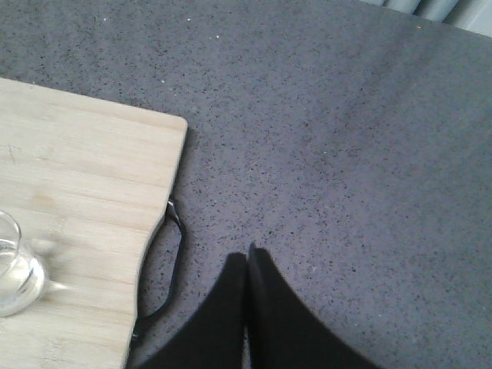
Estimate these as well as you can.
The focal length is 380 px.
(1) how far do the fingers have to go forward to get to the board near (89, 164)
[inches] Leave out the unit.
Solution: 7.6
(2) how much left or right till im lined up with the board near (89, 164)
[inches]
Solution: 5.0 to the left
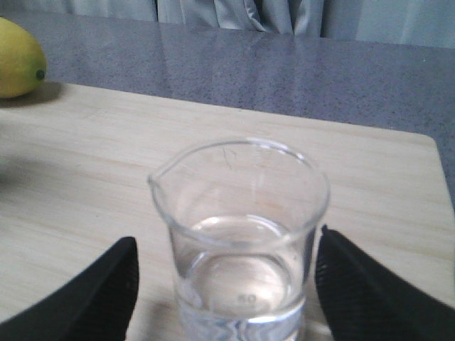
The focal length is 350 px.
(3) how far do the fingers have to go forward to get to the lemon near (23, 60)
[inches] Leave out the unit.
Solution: 7.3
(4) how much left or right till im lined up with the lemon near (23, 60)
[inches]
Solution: 6.2 to the left
